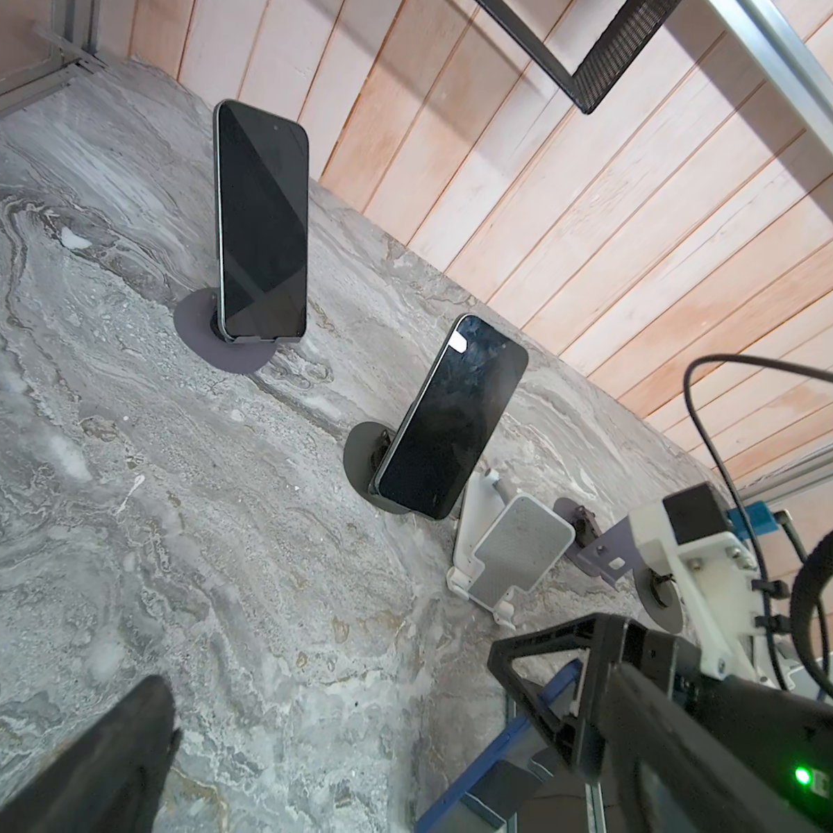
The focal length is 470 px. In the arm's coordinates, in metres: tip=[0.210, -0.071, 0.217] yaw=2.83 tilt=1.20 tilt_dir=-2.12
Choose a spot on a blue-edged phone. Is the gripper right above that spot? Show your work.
Blue-edged phone: pixel (498, 743)
Spot straight below the gripper: (165, 777)
Gap right in the image ~ 0.148 m
Gap up in the image ~ 0.012 m
Image right, in the arm's axes = (cos(yaw), sin(yaw)) = (cos(2.83), sin(2.83)) = (-0.952, 0.307)
Image up, in the arm's axes = (-sin(yaw), cos(yaw)) = (-0.307, -0.952)
Move = gap right * image right + gap up * image up = 0.148 * (-0.952, 0.307) + 0.012 * (-0.307, -0.952) = (-0.145, 0.034) m
Goal = tip + move = (0.210, -0.071) + (-0.145, 0.034) = (0.065, -0.037) m
Length of the move = sqrt((-0.145)**2 + 0.034**2) = 0.149 m
Lined up (within 0.02 m)? 0.149 >= 0.02, so no
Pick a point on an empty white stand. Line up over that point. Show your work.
Empty white stand: pixel (516, 562)
Spot straight below the gripper: (165, 777)
Gap right in the image ~ 0.231 m
Gap up in the image ~ 0.140 m
Image right, in the arm's axes = (cos(yaw), sin(yaw)) = (cos(2.83), sin(2.83)) = (-0.952, 0.307)
Image up, in the arm's axes = (-sin(yaw), cos(yaw)) = (-0.307, -0.952)
Move = gap right * image right + gap up * image up = 0.231 * (-0.952, 0.307) + 0.140 * (-0.307, -0.952) = (-0.263, -0.062) m
Goal = tip + move = (0.210, -0.071) + (-0.263, -0.062) = (-0.053, -0.133) m
Length of the move = sqrt((-0.263)**2 + (-0.062)**2) = 0.270 m
Lined up before moving (within 0.02 m)? 0.270 >= 0.02, so no
